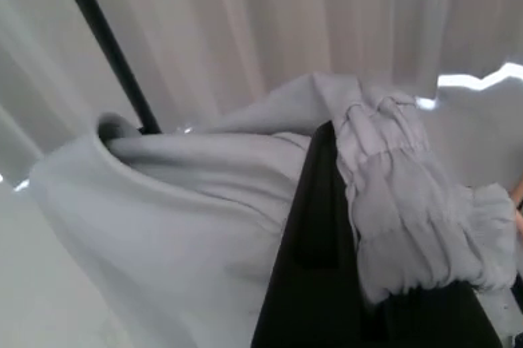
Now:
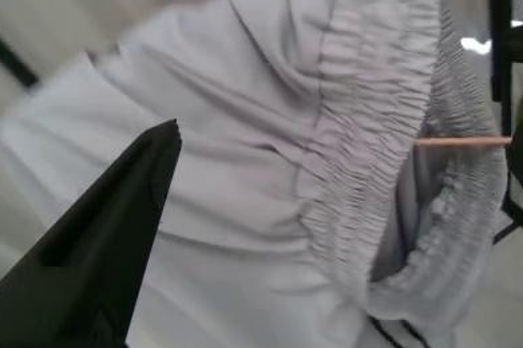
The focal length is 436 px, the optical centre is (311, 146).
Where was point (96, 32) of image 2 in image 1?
out of view
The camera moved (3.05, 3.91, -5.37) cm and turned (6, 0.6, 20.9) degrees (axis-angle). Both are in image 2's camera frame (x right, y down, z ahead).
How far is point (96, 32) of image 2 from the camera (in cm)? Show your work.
Same point in image 1: out of view, so can't triangulate
Depth by eye ~ 112.3 cm
